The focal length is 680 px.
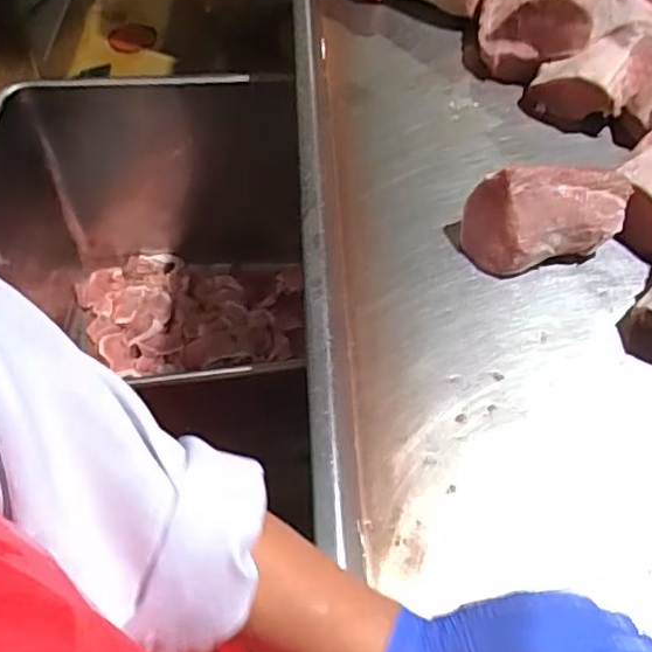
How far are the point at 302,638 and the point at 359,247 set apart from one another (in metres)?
0.574

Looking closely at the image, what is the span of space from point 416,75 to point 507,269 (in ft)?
1.335

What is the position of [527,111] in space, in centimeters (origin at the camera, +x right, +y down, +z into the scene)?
(28.3, -30.0, 97.1)

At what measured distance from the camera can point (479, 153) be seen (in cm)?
91.7

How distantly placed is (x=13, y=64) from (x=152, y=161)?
81.7cm

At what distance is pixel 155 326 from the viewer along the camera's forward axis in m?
1.491

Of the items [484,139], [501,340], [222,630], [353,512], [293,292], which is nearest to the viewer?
[222,630]

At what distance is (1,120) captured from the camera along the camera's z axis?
4.563 ft

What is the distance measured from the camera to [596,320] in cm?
74.7

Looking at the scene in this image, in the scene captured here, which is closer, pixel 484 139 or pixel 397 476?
pixel 397 476

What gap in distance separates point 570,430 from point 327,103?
0.598 meters

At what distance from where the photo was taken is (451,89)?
40.04 inches

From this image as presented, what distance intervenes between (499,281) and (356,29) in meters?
0.569

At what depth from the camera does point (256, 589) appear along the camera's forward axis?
12.87 inches

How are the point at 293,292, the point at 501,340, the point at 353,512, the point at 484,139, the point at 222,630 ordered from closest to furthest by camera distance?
the point at 222,630 → the point at 353,512 → the point at 501,340 → the point at 484,139 → the point at 293,292

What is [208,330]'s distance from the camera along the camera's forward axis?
4.861ft

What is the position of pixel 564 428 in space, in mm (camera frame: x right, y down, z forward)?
(237, 101, 663)

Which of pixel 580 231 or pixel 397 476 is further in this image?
pixel 580 231

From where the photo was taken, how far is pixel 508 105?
3.218 feet

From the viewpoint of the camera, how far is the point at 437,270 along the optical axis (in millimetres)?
799

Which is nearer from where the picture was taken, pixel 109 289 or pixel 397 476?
pixel 397 476

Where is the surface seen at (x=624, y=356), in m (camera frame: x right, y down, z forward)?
(0.317, 0.033, 0.714)

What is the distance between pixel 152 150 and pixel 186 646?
143.5cm
